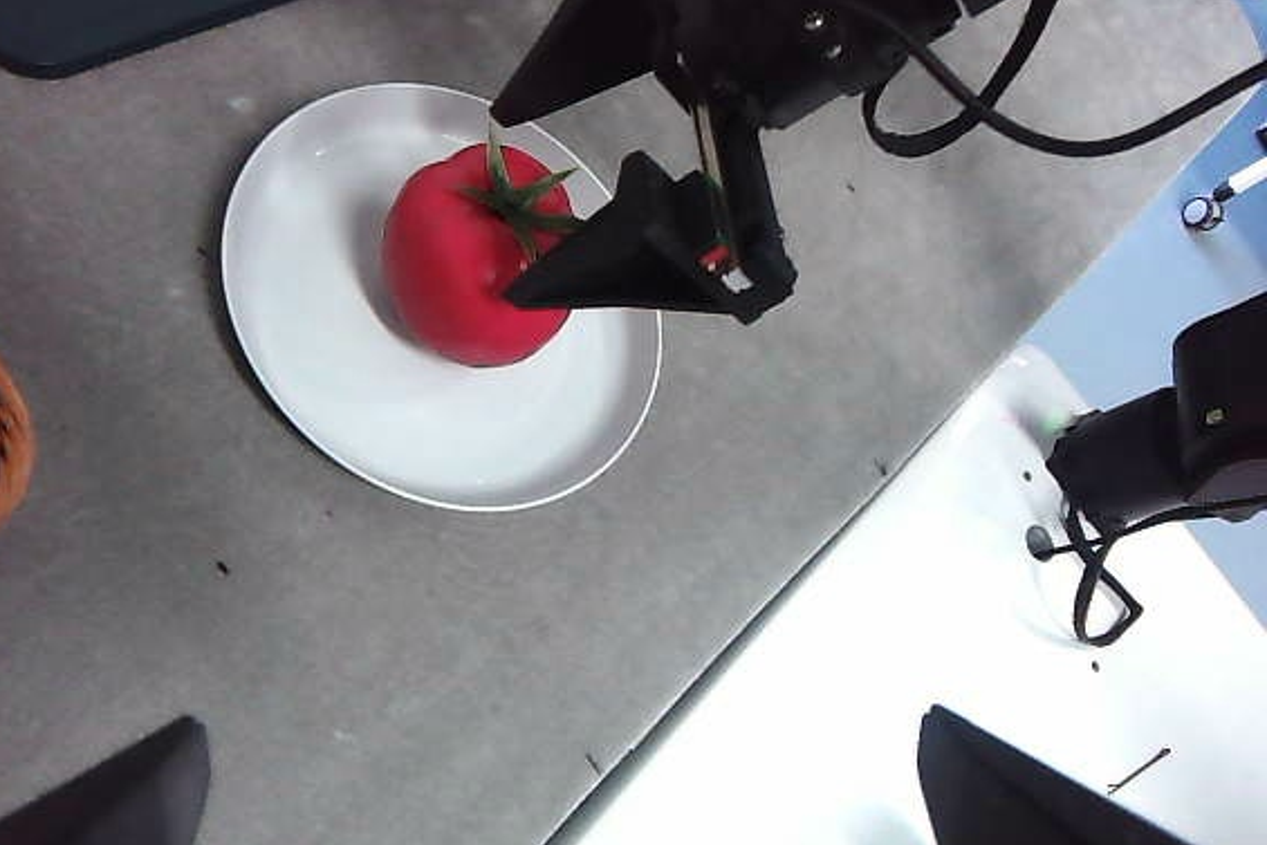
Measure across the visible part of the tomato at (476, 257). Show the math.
Real size ≈ 8.3 cm
Edge pixels: (469, 366), (485, 142)
Size in pixels = √((485 − 469)² + (366 − 142)²) = 225 px
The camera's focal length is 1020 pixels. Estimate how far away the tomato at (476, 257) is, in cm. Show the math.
Distance = focal length × real size ÷ size in pixels = 1020 × 8.3 ÷ 225 = 37.6 cm
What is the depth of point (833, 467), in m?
0.499
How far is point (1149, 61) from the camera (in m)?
0.737
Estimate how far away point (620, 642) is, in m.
0.421
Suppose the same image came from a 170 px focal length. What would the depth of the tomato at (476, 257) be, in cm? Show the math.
Distance = focal length × real size ÷ size in pixels = 170 × 8.3 ÷ 225 = 6.3 cm
